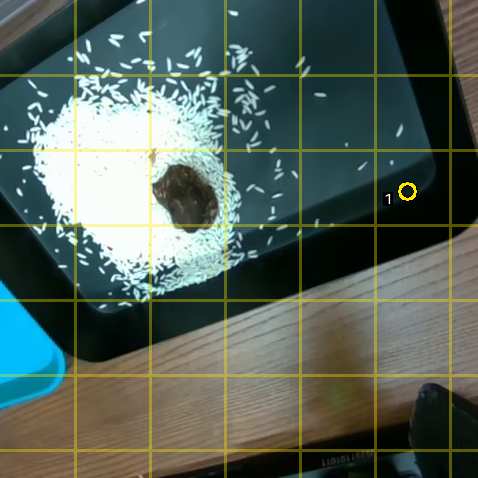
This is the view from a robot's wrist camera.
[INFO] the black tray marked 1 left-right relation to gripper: right
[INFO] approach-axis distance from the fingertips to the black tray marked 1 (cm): 17.7
